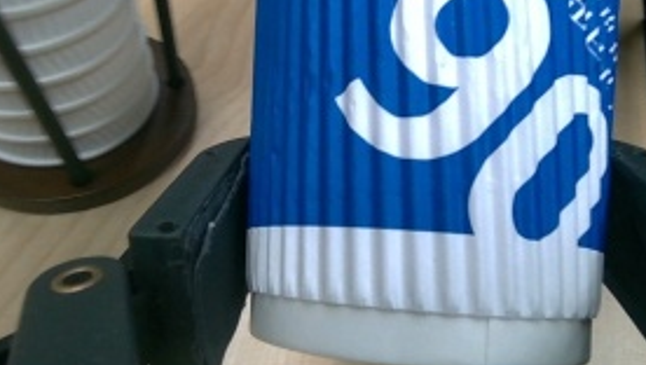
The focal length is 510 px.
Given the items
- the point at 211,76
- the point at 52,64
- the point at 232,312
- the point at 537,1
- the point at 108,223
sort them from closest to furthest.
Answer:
1. the point at 537,1
2. the point at 232,312
3. the point at 52,64
4. the point at 108,223
5. the point at 211,76

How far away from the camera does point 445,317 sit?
0.211 feet

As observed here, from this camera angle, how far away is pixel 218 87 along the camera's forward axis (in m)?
0.269

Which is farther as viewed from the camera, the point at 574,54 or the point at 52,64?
the point at 52,64

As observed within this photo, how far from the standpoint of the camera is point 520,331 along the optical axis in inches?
2.54

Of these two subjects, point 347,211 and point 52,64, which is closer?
point 347,211

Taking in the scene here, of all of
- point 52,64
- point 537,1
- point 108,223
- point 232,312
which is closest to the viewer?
point 537,1

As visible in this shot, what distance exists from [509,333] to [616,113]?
0.275 metres

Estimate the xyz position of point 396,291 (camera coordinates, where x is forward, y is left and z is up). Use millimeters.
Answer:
(65, -9, -14)

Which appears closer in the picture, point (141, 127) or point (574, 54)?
point (574, 54)

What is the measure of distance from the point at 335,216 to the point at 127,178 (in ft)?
0.578

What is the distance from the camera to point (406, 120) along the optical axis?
0.064 meters

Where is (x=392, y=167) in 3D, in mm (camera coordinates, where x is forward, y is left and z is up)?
(65, -9, 2)

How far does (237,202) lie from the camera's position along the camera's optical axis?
3.37 inches

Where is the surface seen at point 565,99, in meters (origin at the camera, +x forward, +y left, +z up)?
(0.064, -0.032, 0.011)

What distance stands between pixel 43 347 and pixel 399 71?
0.165ft

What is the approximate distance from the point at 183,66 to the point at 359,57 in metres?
0.211

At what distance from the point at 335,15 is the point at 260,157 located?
0.079ft

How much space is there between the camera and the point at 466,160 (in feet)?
0.208

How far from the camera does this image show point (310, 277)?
0.228 feet

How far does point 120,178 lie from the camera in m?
0.221

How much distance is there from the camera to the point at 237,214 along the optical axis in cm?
8.6
